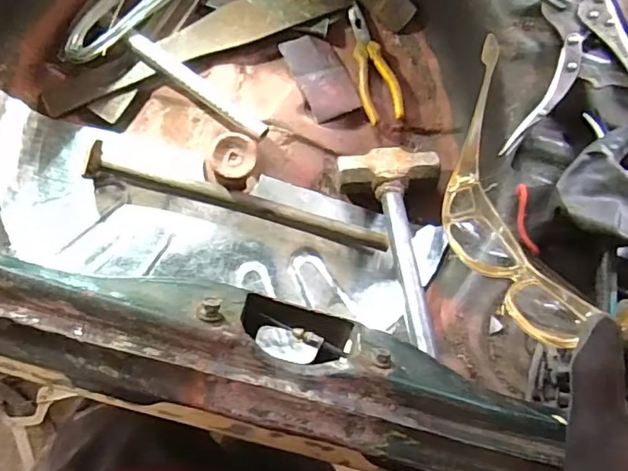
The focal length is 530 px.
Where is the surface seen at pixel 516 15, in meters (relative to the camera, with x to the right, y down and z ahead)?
(0.236, -0.255, 0.630)

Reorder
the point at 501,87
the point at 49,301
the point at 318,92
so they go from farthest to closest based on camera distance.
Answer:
the point at 318,92
the point at 501,87
the point at 49,301

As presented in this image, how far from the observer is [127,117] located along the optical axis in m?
0.69

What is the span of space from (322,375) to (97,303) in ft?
0.43

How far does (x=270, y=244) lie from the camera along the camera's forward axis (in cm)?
66.9

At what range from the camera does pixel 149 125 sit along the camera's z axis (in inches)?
27.22

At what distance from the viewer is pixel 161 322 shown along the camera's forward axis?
29.2cm

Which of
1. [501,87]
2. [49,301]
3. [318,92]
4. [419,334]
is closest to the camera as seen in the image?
[49,301]

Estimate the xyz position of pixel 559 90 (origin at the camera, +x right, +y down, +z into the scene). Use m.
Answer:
(0.271, -0.159, 0.592)

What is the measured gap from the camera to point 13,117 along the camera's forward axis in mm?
643

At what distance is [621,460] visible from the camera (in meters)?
0.27

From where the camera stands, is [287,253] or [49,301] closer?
[49,301]

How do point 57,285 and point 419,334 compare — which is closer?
point 57,285

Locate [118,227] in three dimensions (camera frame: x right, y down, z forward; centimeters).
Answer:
(-23.4, -0.9, 64.5)

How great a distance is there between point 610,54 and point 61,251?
66.5cm

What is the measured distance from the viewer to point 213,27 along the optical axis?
70.5 cm

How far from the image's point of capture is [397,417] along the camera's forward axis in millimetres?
307

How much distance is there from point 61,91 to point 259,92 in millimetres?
243

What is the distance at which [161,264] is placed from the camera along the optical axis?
645 millimetres

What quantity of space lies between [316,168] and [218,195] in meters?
0.14

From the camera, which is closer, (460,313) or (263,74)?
(460,313)

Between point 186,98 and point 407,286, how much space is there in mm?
367

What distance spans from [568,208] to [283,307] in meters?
0.35
